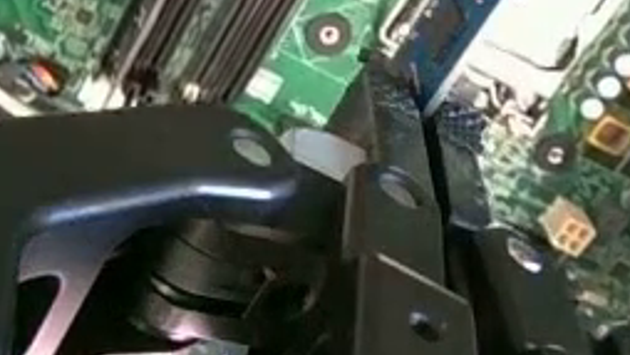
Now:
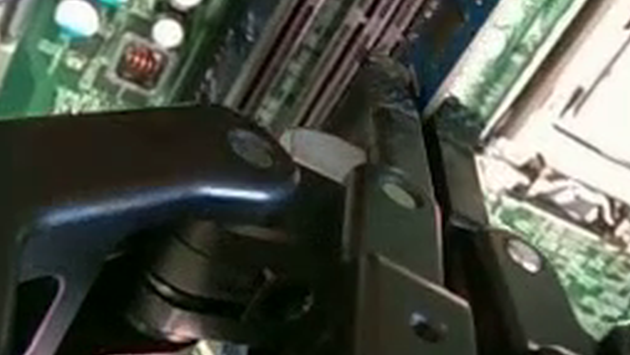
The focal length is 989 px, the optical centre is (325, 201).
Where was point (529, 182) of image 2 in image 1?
hidden
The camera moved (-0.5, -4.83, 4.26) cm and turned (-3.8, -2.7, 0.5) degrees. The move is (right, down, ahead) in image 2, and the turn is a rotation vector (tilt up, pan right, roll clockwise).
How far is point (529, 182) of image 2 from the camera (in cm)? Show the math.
In image 1: hidden, so can't triangulate
Estimated depth ≈ 21.1 cm
